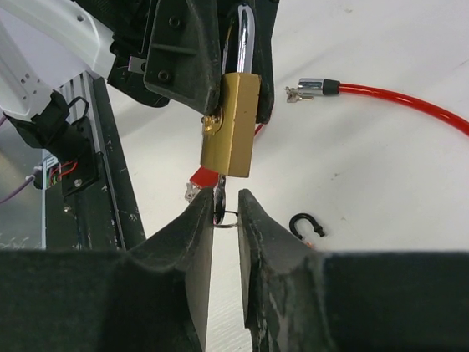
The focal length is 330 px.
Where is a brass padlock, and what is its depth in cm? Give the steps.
Pixel: (227, 130)
Endpoints: (223, 174), (243, 5)
Apparent size = √((243 − 223)² + (174 − 5)²) = 170 px
True size ≈ 6.7 cm
Distance from the camera = focal length × true size / apparent size = 330 × 6.7 / 170 = 13.0 cm
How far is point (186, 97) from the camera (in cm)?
15.5
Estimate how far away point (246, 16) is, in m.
0.127
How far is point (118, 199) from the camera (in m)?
0.533
